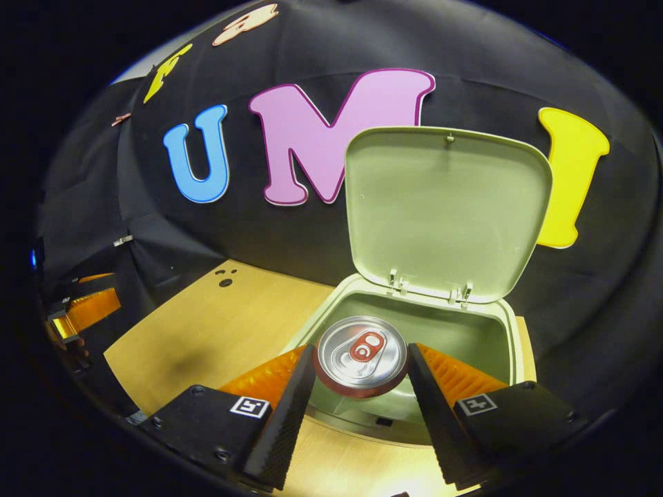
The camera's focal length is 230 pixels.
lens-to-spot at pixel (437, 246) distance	197 millimetres
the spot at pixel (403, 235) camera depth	210 millimetres
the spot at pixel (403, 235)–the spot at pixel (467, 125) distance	231 millimetres
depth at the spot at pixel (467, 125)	231 millimetres
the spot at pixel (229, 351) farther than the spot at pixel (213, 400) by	393 millimetres
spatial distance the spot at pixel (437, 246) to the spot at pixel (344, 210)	252 millimetres
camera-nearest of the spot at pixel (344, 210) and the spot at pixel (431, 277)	the spot at pixel (431, 277)
